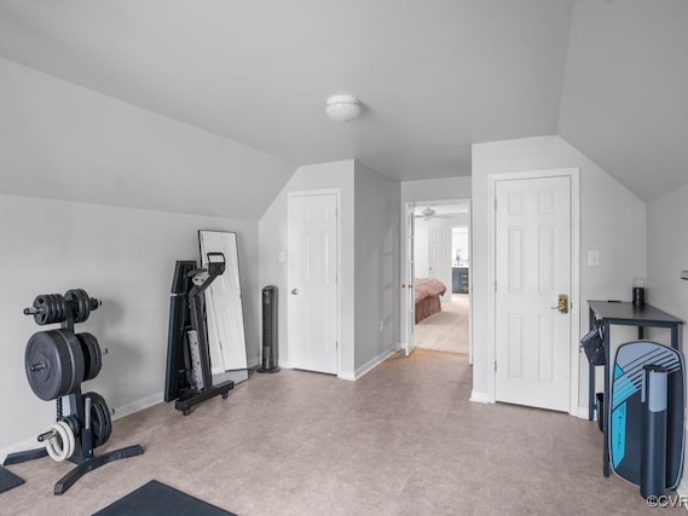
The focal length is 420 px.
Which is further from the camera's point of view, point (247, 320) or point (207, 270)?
point (247, 320)

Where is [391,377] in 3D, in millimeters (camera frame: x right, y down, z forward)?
(523, 1332, 4673)

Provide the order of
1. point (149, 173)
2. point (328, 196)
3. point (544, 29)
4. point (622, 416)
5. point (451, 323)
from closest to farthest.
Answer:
point (544, 29), point (622, 416), point (149, 173), point (328, 196), point (451, 323)

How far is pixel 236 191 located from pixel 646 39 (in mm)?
3648

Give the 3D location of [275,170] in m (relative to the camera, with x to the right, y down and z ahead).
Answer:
(-0.76, -0.96, 4.59)

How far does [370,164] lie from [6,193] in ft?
11.0

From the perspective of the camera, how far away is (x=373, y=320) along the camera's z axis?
510 cm

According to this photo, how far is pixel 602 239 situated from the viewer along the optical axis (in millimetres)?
3535

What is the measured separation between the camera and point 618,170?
3216mm

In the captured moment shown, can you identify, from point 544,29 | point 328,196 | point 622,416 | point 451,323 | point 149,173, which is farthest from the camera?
point 451,323

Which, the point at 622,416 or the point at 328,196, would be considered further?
the point at 328,196

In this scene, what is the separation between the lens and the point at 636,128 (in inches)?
89.7

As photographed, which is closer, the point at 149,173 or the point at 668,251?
the point at 668,251

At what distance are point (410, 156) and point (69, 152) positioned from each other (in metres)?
3.01

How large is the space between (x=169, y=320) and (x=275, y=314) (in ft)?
4.46

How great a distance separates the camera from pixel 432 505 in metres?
2.33

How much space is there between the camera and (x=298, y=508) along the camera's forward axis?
7.51ft

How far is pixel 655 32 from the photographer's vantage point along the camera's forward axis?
145 cm

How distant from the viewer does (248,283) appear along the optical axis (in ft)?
16.3

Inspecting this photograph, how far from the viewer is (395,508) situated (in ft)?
7.56

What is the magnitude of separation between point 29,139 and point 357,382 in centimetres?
354

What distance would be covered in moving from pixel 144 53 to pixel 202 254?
231cm

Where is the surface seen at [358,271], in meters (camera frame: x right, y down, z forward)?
(0.16, 0.15, 4.70)
